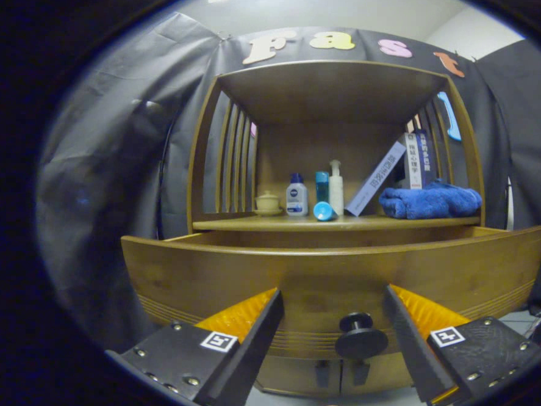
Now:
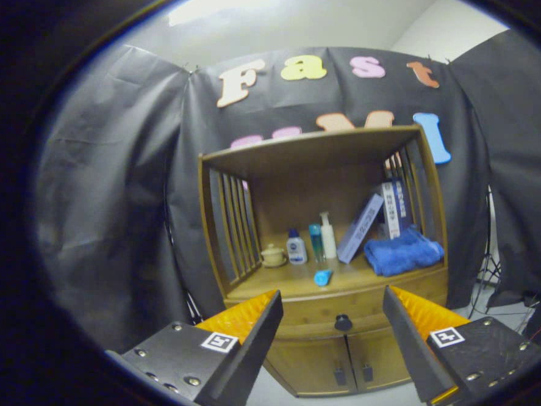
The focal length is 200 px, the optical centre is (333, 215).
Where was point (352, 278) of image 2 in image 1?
[363, 222]
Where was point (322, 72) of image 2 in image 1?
[351, 45]
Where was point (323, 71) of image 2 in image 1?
[351, 45]
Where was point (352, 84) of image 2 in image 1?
[379, 58]
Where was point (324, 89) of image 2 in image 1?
[351, 58]
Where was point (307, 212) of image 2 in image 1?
[317, 166]
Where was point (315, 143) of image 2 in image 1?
[339, 74]
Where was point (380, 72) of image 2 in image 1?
[407, 54]
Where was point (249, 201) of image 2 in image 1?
[254, 145]
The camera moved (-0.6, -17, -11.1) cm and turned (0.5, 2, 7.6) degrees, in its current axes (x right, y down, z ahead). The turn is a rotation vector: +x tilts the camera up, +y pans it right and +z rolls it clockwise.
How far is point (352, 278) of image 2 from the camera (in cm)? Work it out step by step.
Same point in image 1: (363, 222)
Lens distortion: too large to triangulate
Estimated depth ≈ 46.8 cm
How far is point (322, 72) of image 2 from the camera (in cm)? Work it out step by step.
Same point in image 1: (351, 45)
Lens distortion: too large to triangulate
Estimated depth ≈ 78.8 cm
